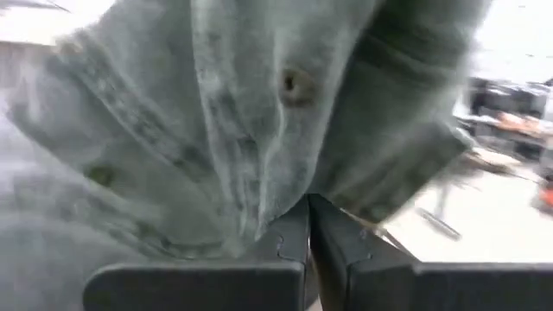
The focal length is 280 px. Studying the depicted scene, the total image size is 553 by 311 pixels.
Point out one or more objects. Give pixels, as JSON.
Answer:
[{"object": "grey cloth", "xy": [217, 112]}]

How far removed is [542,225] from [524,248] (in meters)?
0.69

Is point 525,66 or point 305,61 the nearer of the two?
point 305,61

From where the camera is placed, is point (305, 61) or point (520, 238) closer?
point (305, 61)

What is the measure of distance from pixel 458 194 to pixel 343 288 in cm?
415.6

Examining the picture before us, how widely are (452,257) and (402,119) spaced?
259.0 centimetres

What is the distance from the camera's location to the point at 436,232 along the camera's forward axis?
8.406ft

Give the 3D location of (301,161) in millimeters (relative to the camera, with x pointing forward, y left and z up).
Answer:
(95, -8, -2)

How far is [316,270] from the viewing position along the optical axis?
0.09 metres

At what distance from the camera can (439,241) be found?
2.41m

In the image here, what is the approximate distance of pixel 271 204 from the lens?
0.10 meters

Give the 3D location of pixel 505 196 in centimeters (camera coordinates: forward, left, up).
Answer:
(349.4, -290.1, -50.6)

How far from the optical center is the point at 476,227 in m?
2.67

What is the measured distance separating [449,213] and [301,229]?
346.7 cm

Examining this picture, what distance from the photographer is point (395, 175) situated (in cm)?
12.2

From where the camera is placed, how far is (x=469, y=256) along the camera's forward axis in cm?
221.0

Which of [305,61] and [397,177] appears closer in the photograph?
[305,61]

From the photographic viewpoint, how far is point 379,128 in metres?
0.11
